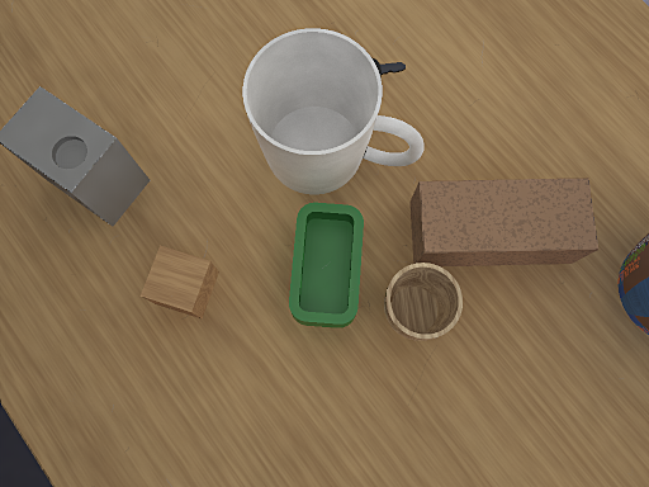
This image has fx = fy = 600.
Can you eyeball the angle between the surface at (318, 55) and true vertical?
3 deg.
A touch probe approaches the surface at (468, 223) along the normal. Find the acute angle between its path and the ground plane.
90 deg.
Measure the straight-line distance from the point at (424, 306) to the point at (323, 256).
8.2 centimeters.
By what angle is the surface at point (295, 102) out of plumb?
6 deg.
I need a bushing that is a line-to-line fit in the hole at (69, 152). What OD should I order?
2.3 centimeters.
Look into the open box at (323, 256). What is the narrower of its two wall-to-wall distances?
3.4 centimeters.
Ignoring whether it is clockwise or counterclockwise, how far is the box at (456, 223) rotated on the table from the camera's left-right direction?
1 deg.
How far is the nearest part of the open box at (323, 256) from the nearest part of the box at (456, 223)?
3.8 centimeters.
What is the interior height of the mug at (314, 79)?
9.2 centimeters.
